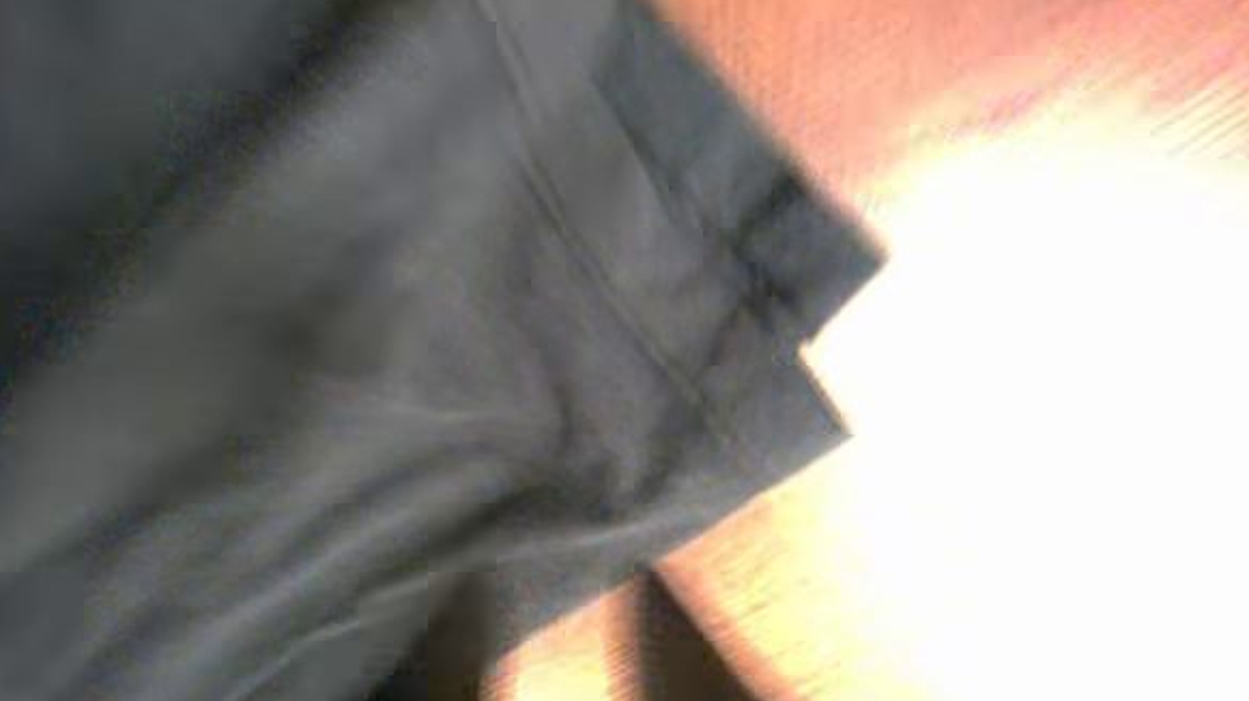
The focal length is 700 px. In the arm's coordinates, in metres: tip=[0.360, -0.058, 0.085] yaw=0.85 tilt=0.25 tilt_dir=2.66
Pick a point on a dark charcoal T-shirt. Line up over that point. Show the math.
Dark charcoal T-shirt: pixel (366, 267)
Where the gripper would land: (581, 404)
Error right in the picture ≈ -0.056 m
Error up in the picture ≈ 0.035 m
Picture right, in the arm's axes = (cos(yaw), sin(yaw)) = (cos(0.85), sin(0.85)) = (0.660, 0.751)
Picture up, in the arm's axes = (-sin(yaw), cos(yaw)) = (-0.751, 0.660)
Move = error right × picture right + error up × picture up = -0.056 × (0.660, 0.751) + 0.035 × (-0.751, 0.660) = (-0.063, -0.019) m
Target = tip + move = (0.360, -0.058) + (-0.063, -0.019) = (0.297, -0.077) m
Distance to move = √((-0.063)² + (-0.019)²) = 0.066 m
Lined up to begin with (within 0.02 m)? 0.066 ≥ 0.02, so no
